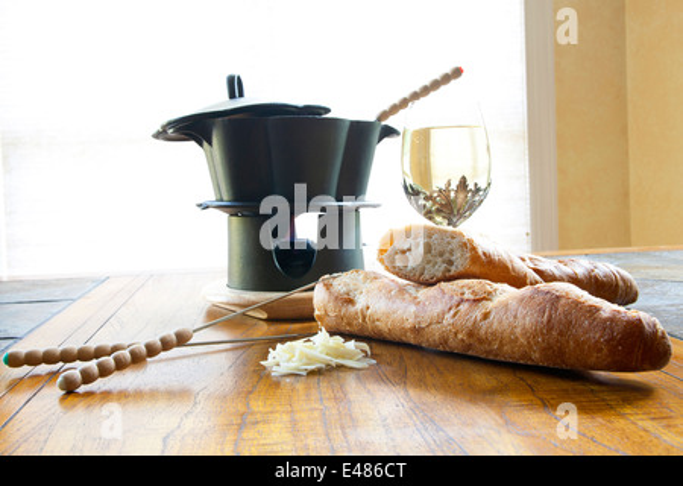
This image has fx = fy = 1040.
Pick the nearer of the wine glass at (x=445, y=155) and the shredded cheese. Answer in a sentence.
The shredded cheese is nearer the lens.
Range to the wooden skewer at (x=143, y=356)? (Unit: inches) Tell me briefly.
Close to 35.2 in.
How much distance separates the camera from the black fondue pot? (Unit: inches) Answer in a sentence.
The depth is 45.1 in.
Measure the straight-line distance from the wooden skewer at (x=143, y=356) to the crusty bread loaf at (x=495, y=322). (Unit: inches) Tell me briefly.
Around 11.8 in.
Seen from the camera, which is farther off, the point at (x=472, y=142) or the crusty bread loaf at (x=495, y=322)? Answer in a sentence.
The point at (x=472, y=142) is deeper.
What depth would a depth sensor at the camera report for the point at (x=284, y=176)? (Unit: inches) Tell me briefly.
Maybe 45.2 in.
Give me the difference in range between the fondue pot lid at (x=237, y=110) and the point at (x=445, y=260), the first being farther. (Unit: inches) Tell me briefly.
Roughly 7.7 in.
